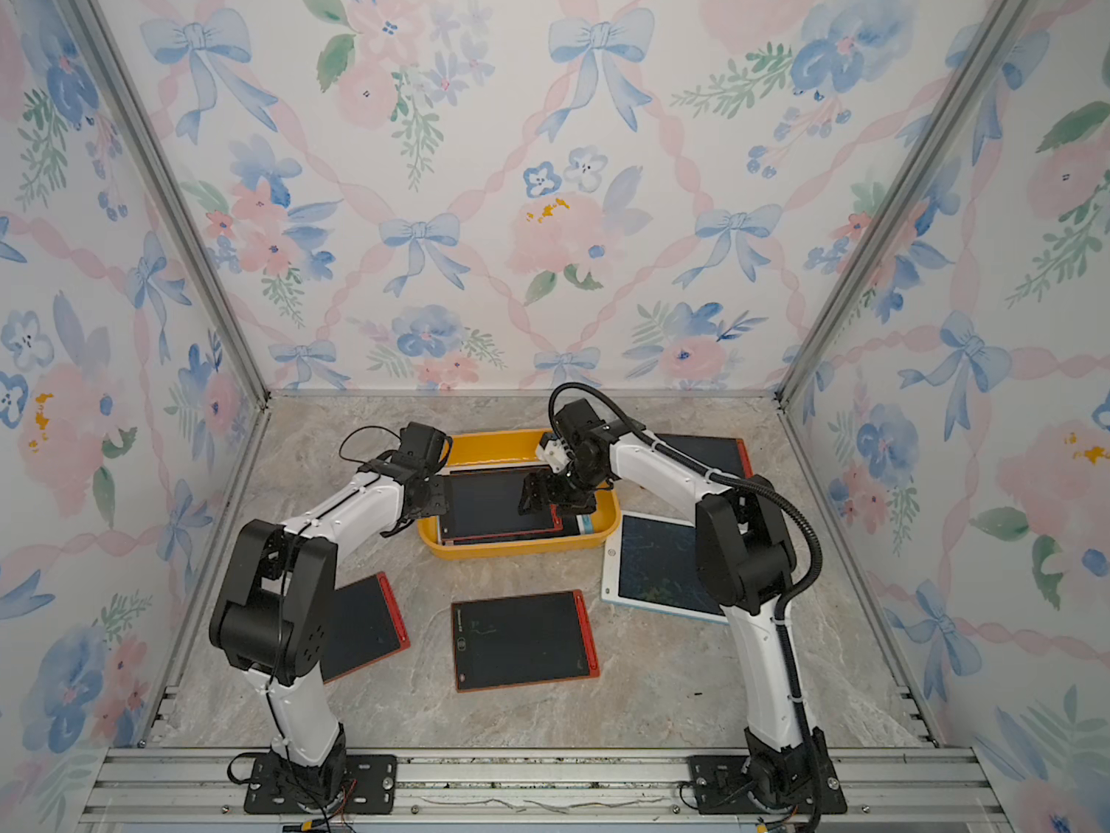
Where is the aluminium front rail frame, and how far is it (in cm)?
(451, 809), 74.4 cm
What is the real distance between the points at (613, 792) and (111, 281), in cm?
100.3
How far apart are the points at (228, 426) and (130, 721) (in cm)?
56.0
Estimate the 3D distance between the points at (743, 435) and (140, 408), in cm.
111.9
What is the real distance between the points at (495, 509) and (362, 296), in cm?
48.7
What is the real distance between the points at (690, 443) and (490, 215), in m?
0.606
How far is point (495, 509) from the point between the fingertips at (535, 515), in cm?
8.1
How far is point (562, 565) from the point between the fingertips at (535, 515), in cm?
10.0
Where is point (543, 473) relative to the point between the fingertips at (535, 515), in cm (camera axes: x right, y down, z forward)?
0.7, -7.9, -7.7
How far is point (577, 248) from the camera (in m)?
1.004
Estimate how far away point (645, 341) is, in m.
1.164
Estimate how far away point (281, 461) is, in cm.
111.5
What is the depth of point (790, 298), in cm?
108.0
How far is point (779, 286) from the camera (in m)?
1.060
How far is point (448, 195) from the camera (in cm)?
93.3
